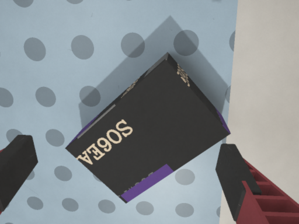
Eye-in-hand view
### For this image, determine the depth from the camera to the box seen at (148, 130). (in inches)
7.9

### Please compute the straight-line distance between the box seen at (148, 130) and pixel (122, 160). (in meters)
0.041

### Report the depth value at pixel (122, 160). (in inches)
8.4

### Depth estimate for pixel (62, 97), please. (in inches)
9.6

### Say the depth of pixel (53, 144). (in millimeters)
269

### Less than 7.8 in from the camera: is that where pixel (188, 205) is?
no

